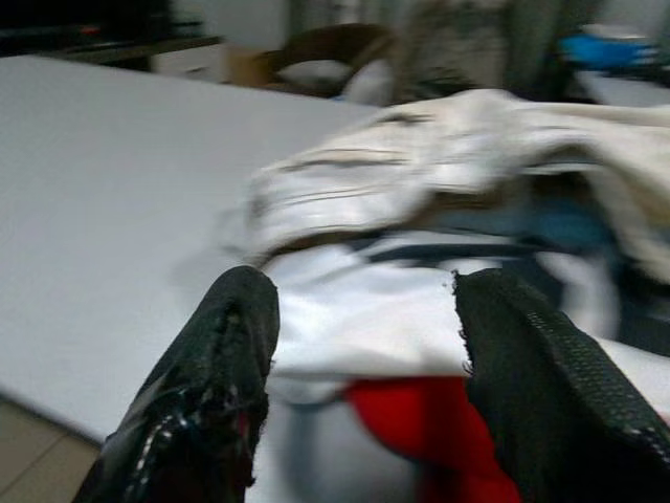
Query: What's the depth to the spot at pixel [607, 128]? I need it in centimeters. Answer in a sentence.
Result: The camera's distance to the spot at pixel [607, 128] comes out to 19.4 centimeters.
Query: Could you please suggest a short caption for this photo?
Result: Gripper over a clothing pile
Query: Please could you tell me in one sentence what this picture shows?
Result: It shows a gripper with two dark, rough-looking fingers in front of a heap of fabric items on a white table in a room.
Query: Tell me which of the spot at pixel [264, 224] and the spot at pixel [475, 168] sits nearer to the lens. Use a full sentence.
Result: Between the spot at pixel [264, 224] and the spot at pixel [475, 168], the lens is nearest to the spot at pixel [475, 168].
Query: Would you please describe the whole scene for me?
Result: Two dark gripper fingers reach toward a pile of cloth or clothing on a white table, with white, cream, red and dark blue pieces visible. The left part of the table is mostly bare, and a bit of tiled floor shows at the lower left. The background is blurry, with what looks like a brown seat with pale cushions and a bright blue item at the right.
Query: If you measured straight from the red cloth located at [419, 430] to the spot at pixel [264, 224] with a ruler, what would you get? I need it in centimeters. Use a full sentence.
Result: The distance separating the red cloth located at [419, 430] and the spot at pixel [264, 224] is roughly 15.1 centimeters.
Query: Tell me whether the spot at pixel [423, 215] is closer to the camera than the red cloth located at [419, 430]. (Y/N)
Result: N.
